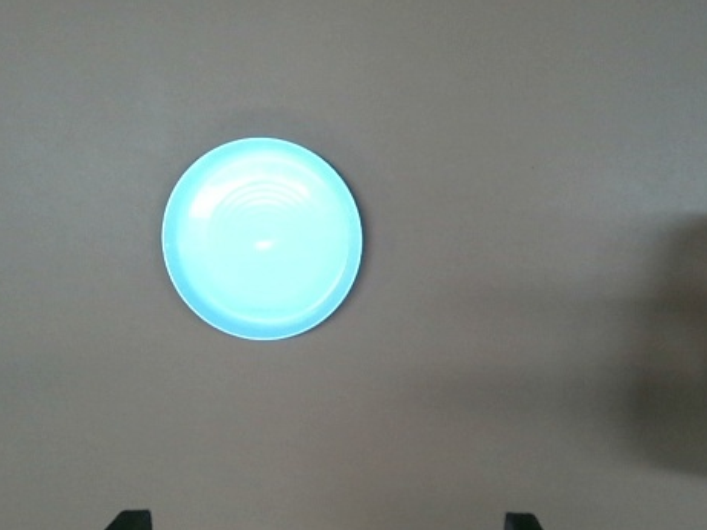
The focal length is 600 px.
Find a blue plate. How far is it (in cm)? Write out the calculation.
Position in the image: (263, 238)
Edges: (262, 138), (262, 339)
Size in pixels = 339 - 138 = 201 px
Physical size ≈ 18.6 cm
Distance from the camera = focal length × physical size / size in pixels = 600 × 18.6 / 201 = 55.5 cm
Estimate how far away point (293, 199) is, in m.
0.55
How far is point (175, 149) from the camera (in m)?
0.56
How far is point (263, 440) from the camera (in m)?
0.60
